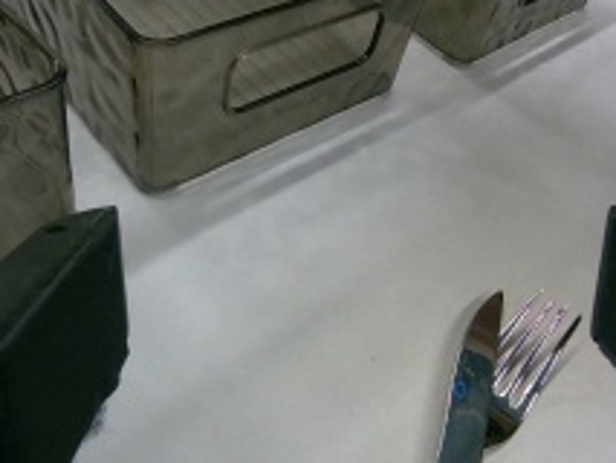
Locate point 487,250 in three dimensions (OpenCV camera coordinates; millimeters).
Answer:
(78, 8, 272)

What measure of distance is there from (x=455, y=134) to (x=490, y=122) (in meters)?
0.025

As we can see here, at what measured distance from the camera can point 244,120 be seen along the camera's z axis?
258 mm

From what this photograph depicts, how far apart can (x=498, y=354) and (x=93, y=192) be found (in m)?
0.171

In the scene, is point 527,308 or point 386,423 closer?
point 386,423

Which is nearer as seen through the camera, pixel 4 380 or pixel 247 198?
pixel 4 380

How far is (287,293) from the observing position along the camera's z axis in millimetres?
240

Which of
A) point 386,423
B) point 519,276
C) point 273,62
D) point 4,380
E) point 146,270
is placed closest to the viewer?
point 4,380

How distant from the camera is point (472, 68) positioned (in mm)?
356

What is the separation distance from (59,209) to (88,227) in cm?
14.3

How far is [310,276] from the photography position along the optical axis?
0.247 m

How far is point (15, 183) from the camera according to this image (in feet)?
0.642

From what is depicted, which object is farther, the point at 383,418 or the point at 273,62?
the point at 273,62

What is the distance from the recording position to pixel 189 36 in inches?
8.09

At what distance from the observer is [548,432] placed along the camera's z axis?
0.223 m

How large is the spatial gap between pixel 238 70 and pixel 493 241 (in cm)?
14.4

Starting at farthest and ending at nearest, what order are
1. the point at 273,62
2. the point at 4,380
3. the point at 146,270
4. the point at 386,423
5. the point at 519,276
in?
the point at 273,62 → the point at 519,276 → the point at 146,270 → the point at 386,423 → the point at 4,380

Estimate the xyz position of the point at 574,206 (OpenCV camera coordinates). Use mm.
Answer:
(127, -12, 298)

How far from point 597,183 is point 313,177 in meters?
0.146

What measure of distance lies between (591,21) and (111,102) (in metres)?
0.336

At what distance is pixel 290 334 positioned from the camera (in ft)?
0.755

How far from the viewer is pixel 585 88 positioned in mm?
364

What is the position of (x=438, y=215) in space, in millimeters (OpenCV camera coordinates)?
(58, -7, 279)
